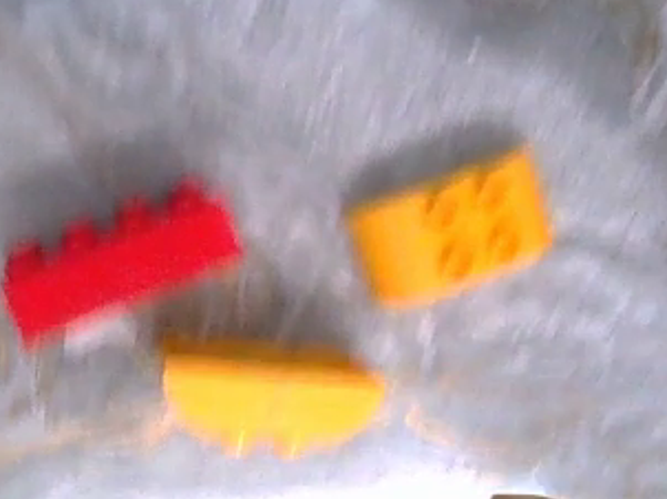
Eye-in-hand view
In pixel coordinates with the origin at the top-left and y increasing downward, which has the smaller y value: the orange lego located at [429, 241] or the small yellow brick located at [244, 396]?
the orange lego
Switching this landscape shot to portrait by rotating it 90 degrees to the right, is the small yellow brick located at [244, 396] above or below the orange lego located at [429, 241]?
above
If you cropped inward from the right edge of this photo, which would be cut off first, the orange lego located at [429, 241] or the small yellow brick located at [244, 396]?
the orange lego
